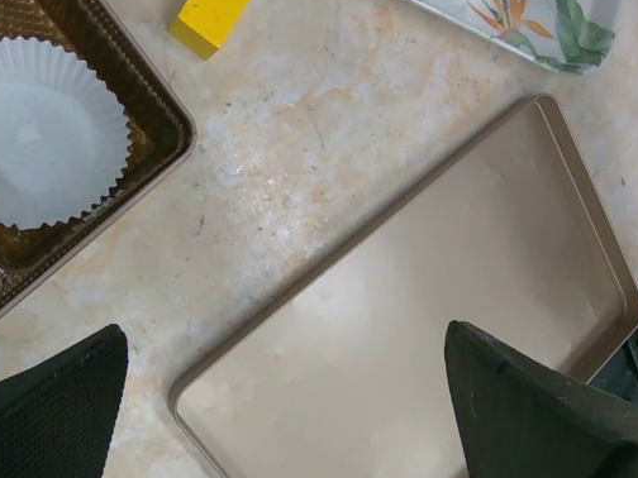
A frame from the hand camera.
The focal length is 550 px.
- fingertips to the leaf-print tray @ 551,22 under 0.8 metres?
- yes
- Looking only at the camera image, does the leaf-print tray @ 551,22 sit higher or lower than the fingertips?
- higher
